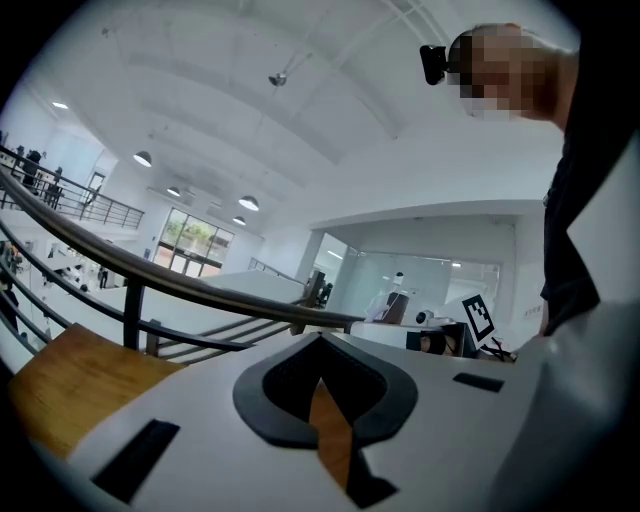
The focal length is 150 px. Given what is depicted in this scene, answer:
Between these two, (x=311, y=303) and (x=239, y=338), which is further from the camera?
(x=311, y=303)

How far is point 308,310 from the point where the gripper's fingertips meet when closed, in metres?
0.695

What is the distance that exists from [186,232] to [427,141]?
8356 millimetres

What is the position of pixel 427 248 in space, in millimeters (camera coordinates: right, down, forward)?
(2385, -165, 2889)

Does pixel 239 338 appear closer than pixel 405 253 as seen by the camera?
Yes

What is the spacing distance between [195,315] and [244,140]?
412.3cm

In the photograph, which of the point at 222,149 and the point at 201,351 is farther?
the point at 222,149

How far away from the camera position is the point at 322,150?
9.811 ft

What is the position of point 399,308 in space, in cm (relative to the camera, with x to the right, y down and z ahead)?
(78.6, 51.0, 132.1)

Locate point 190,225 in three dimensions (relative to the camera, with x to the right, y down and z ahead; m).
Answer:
(-5.699, -1.366, 5.502)

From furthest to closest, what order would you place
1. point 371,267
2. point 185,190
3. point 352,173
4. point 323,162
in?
point 185,190 > point 371,267 > point 323,162 > point 352,173

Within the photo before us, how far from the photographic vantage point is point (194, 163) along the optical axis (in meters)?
4.151

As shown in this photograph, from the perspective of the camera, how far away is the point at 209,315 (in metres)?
1.778

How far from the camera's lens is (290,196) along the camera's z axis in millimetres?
5024

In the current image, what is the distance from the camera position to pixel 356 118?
204.1cm

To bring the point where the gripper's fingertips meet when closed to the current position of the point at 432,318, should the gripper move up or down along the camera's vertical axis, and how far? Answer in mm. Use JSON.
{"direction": "down", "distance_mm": 31}

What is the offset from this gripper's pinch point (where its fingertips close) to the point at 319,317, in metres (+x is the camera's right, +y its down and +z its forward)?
(-0.002, 0.285, 0.685)

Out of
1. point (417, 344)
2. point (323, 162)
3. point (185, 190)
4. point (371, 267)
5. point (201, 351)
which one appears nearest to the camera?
point (417, 344)

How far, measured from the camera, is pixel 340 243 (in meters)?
4.651

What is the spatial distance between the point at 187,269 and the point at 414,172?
8.528 m

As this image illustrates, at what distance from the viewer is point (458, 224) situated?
7.140 ft

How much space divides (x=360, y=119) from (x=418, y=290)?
3.557 metres

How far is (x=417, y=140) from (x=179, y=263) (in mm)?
8980

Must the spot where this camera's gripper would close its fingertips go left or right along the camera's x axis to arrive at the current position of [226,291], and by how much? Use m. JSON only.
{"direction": "left", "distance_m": 0.367}

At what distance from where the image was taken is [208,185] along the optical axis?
5.145 m

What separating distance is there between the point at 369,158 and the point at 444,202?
1758 millimetres

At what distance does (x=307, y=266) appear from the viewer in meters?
3.708
